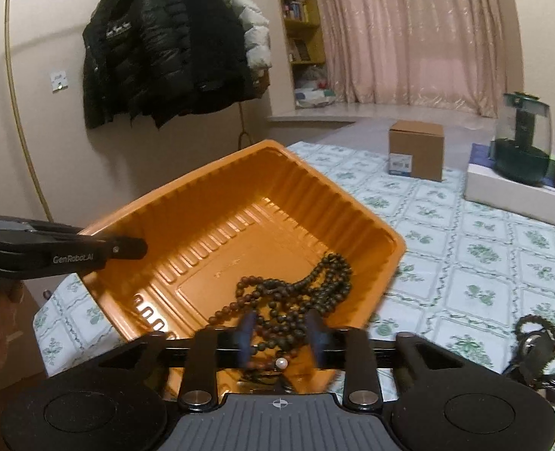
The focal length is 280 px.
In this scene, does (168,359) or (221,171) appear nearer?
(168,359)

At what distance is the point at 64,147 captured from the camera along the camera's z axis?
101.8 centimetres

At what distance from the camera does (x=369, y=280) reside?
0.264 meters

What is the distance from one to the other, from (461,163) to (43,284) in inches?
68.90

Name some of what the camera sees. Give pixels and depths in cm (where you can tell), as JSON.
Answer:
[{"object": "beads", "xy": [296, 289], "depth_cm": 27.4}, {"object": "small white pearl", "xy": [281, 363]}]

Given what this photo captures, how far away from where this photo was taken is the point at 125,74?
86.1 cm

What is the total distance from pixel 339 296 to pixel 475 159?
493mm

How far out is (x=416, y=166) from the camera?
1.815ft

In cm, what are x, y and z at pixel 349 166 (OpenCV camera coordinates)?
(17.1, -14.4, 65.7)

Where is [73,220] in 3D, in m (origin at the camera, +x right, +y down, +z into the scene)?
(-1.001, -0.046, 1.138)

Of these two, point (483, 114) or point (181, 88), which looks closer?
point (181, 88)

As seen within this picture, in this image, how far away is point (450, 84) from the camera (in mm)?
1586

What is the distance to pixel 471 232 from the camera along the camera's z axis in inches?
14.36

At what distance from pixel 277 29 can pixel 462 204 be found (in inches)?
69.17

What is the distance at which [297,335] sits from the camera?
0.226m

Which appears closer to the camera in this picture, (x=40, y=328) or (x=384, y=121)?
(x=40, y=328)

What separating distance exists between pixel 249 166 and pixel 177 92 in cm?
70.6

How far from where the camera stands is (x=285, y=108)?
1851 millimetres
